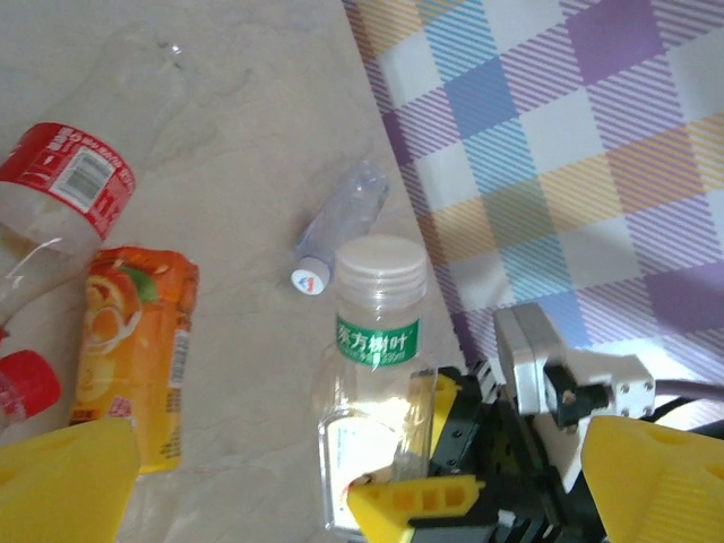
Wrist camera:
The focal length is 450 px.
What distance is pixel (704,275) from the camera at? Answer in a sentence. Pixel (704,275) appears at a camera distance of 55.7 cm.
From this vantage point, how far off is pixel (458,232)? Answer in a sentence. The depth of pixel (458,232) is 71.4 cm.
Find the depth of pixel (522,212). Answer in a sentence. Pixel (522,212) lies at roughly 65.5 cm from the camera.
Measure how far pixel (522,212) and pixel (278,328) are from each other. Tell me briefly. Straight-line distance, pixel (522,212) to pixel (278,328): 42.8 cm.
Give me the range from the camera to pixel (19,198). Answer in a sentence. Pixel (19,198) appears at a camera distance of 21.9 cm.
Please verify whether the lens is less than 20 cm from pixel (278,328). no
